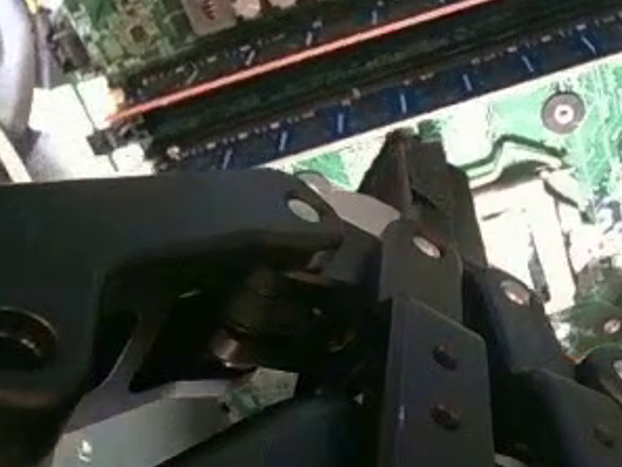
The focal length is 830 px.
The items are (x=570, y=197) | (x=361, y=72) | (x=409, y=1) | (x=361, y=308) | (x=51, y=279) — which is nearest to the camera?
(x=51, y=279)

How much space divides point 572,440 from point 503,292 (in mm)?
36

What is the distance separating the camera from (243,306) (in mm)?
108

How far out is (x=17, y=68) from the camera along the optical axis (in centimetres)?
23.6

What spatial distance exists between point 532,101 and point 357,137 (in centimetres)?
5.9

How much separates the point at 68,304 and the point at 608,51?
14.8 cm

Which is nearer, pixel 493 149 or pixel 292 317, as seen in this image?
pixel 292 317

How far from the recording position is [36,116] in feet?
0.765

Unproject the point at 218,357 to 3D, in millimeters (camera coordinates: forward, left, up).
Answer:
(107, 11, -16)

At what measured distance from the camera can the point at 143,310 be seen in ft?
0.317

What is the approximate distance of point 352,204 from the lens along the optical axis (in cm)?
13.0

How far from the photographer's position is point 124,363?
9.7 cm

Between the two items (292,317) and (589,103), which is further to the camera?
(589,103)

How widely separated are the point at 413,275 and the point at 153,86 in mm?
119

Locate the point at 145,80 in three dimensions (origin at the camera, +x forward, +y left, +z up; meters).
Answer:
(0.213, 0.041, 0.039)

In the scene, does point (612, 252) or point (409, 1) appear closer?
point (409, 1)

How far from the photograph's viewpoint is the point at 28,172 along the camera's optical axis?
248 millimetres

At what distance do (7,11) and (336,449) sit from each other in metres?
0.188

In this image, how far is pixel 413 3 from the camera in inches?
7.50

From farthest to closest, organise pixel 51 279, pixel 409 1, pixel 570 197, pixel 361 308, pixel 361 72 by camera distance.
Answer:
pixel 570 197 > pixel 361 72 > pixel 409 1 > pixel 361 308 > pixel 51 279

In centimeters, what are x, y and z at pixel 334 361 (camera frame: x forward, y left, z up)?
(10.4, -0.3, -1.6)

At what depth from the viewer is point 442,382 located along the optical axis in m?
0.086

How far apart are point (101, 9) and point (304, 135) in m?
0.064
